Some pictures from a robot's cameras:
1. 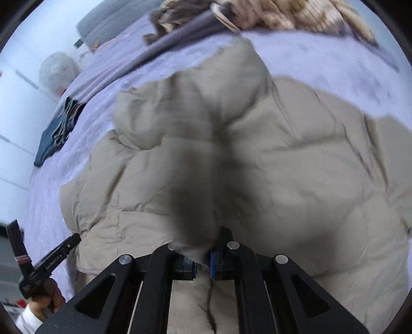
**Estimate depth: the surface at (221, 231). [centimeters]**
Approx. 9.6 cm.

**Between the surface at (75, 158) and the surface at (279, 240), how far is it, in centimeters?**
Approx. 44.2 cm.

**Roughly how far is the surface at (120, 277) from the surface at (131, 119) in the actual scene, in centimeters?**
Approx. 17.7 cm.

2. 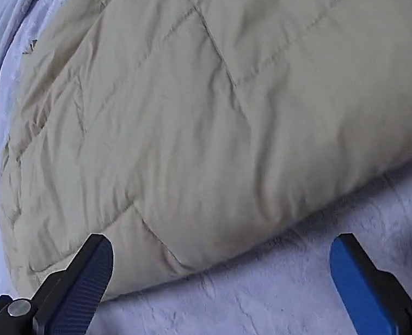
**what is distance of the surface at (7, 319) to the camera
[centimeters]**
Approx. 7.0 cm.

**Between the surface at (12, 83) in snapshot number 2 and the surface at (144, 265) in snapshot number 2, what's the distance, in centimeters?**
Approx. 55.9 cm.

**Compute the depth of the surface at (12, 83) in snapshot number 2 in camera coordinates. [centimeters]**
Approx. 57.2 cm.

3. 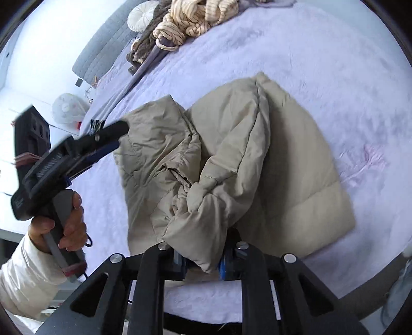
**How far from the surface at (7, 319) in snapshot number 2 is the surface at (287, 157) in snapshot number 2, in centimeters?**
Approx. 11.1 cm.

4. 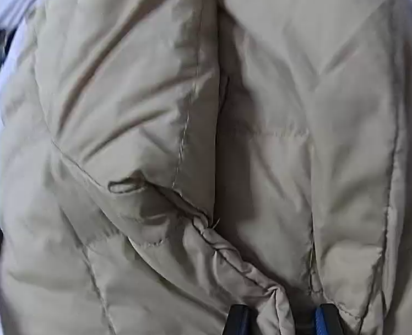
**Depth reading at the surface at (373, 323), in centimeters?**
Approx. 9.3 cm.

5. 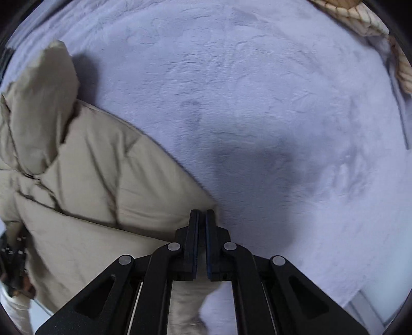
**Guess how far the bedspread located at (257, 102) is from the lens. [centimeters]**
Approx. 10.7 cm.

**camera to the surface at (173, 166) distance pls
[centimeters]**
Approx. 11.2 cm.

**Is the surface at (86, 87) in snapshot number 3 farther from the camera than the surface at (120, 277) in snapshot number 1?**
Yes.

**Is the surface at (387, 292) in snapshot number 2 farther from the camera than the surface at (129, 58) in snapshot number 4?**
No.

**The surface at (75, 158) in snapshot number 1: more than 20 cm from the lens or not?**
Yes.

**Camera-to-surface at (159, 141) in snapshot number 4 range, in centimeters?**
Approx. 12.3 cm.

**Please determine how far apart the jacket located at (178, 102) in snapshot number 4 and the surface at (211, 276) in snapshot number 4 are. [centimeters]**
Approx. 6.5 cm.

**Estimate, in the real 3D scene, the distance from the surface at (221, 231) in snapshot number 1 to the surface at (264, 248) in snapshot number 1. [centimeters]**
Approx. 6.2 cm.

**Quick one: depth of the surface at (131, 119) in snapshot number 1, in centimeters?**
Approx. 17.7 cm.

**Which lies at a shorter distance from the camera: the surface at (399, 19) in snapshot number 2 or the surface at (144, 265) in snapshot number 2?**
The surface at (399, 19) in snapshot number 2.

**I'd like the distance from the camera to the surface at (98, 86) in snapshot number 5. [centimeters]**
Approx. 11.0 cm.

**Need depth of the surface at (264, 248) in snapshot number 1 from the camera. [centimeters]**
Approx. 12.6 cm.

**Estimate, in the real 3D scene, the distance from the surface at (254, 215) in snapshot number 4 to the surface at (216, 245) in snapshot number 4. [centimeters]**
Approx. 1.8 cm.

